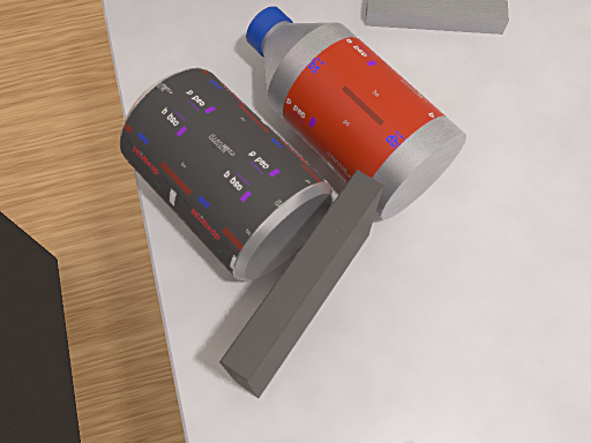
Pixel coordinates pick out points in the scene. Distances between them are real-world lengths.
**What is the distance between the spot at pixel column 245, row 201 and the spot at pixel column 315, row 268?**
51 millimetres

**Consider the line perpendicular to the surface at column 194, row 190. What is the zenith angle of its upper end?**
43 degrees

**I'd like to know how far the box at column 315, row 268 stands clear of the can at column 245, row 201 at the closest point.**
9 millimetres

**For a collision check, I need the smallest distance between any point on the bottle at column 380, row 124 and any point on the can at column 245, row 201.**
14 millimetres

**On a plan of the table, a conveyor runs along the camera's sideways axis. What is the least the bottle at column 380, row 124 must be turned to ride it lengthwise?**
49 degrees

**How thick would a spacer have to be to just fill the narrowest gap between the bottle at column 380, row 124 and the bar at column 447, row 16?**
46 millimetres

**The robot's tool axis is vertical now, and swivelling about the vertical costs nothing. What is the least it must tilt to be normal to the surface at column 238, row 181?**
11 degrees

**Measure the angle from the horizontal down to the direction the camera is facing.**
68 degrees

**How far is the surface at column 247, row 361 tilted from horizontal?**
0 degrees

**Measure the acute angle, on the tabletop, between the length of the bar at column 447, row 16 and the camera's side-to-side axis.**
5 degrees

